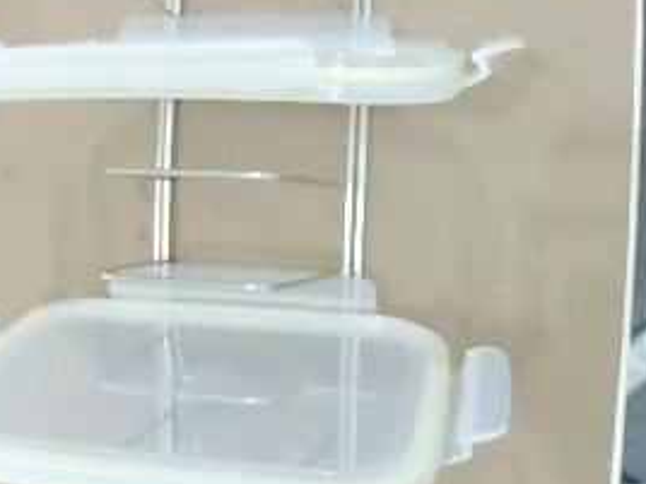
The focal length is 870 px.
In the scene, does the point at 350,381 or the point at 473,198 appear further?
the point at 473,198

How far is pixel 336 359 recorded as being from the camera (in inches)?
13.35

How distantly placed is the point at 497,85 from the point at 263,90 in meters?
0.166

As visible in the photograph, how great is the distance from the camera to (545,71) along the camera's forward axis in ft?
1.219

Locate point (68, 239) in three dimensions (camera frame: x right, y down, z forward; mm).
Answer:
(-125, -3, 423)

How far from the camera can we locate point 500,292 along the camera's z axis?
14.95 inches

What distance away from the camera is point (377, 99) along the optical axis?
24.4 cm

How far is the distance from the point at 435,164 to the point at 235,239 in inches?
3.81

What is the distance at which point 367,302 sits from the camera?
0.389 meters

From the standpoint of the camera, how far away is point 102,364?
335 millimetres

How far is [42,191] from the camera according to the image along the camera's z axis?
16.72 inches

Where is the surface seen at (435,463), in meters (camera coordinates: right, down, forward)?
(0.034, 0.068, 0.264)

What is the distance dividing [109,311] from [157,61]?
0.182 m

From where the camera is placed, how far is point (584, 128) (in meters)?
0.369

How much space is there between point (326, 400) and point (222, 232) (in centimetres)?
12.7

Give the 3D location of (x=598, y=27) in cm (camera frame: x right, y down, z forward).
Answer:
(11.8, -9.6, 36.6)

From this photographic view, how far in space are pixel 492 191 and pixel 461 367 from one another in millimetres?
79

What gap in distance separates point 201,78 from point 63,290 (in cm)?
22.1

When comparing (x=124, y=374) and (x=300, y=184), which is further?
(x=300, y=184)

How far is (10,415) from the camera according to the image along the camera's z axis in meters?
0.287
